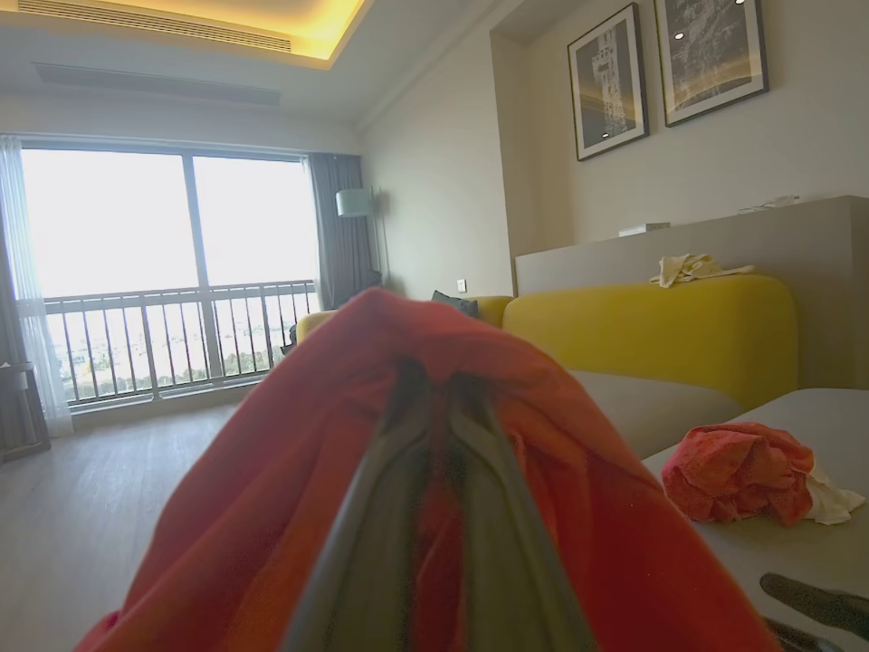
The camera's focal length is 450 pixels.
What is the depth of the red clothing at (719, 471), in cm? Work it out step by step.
Real span: about 16.3 cm
Endpoints: (663, 469), (806, 475)
Span in the image = sqrt((806 - 663)^2 + (475 - 469)^2) = 143 px
Distance from the camera = focal length * real span / span in the image = 450 * 16.3 / 143 = 51.3 cm
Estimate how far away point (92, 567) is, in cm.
126.8
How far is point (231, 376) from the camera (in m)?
3.536
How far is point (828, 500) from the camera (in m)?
0.505
